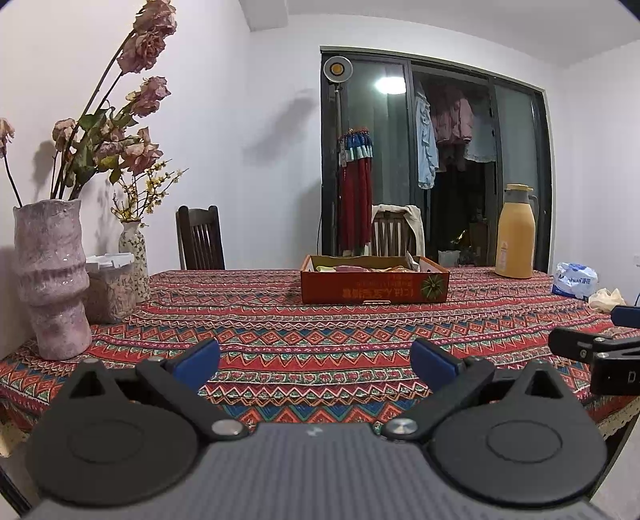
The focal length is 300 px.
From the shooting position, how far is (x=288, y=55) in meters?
1.993

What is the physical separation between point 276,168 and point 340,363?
1998 mm

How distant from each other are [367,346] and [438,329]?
0.474ft

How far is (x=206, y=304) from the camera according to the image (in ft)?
2.025

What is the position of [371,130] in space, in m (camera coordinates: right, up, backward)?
(0.466, 1.121, -2.248)

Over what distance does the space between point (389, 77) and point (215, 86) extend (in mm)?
1557

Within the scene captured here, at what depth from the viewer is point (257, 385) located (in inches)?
12.80

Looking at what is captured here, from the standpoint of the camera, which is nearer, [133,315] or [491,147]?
[133,315]

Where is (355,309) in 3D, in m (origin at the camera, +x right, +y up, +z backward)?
(0.081, -0.087, -0.591)

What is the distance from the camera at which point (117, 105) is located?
586 millimetres

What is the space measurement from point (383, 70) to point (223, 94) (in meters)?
1.450

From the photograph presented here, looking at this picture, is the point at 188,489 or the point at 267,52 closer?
the point at 188,489

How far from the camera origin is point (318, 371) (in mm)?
363

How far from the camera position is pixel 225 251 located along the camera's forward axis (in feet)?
5.583

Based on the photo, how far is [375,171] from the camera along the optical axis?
7.577ft

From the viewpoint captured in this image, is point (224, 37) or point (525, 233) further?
point (224, 37)

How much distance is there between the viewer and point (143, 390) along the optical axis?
76 mm
